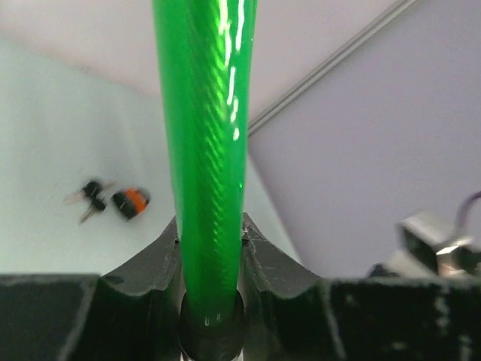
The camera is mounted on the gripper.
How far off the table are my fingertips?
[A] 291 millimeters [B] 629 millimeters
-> A
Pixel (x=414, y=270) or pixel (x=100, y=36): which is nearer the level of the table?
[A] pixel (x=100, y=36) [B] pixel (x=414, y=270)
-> A
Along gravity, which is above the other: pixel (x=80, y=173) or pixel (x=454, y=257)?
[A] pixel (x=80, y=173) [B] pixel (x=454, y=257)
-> B
